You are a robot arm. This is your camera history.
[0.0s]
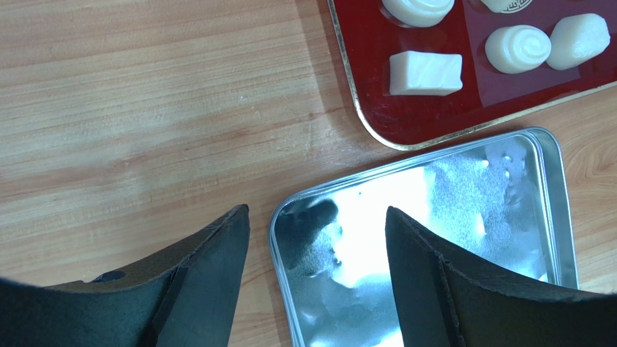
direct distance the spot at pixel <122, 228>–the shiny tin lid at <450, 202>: 176 millimetres
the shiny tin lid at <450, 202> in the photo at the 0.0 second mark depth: 198 millimetres
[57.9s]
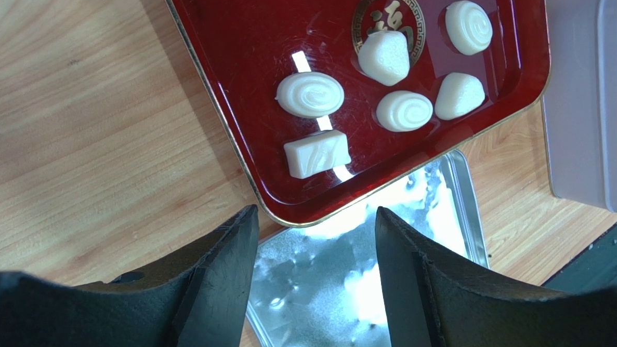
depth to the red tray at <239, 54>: 182 millimetres
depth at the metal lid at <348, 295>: 242 millimetres
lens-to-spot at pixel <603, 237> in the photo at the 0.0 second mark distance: 232 millimetres
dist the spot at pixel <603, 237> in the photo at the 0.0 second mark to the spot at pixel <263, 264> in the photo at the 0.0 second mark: 241 millimetres
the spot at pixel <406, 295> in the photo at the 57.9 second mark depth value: 96 millimetres
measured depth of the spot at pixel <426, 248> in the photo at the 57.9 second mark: 95 millimetres
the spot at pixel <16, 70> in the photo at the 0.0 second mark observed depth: 144 millimetres
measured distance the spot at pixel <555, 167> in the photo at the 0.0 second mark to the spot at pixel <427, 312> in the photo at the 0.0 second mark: 175 millimetres
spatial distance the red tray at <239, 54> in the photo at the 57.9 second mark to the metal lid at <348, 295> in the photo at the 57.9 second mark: 176 millimetres
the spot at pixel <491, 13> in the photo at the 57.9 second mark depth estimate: 238 millimetres
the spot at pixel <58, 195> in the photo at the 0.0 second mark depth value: 152 millimetres
